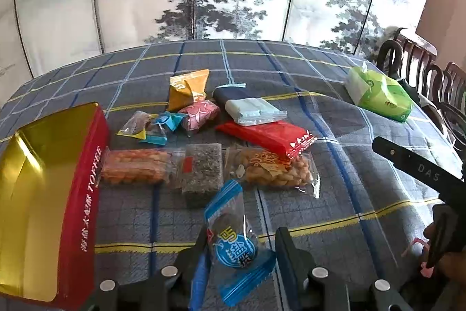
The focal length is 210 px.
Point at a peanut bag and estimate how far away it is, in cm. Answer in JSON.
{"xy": [272, 167], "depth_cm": 20.8}
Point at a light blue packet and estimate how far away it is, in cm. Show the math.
Pixel: (253, 109)
Edges: (228, 113), (278, 109)
Apparent span = √((278 - 228)² + (113 - 109)²) = 50 px
Actual span ≈ 6.1 cm
Depth = focal length · actual span / apparent span = 210 · 6.1 / 50 = 25.6 cm
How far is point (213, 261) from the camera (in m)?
0.096
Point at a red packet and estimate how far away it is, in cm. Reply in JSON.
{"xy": [269, 136], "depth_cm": 22.3}
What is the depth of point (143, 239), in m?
0.166
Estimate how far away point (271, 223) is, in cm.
19.1
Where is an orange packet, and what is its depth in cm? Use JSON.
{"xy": [188, 88], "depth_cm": 24.6}
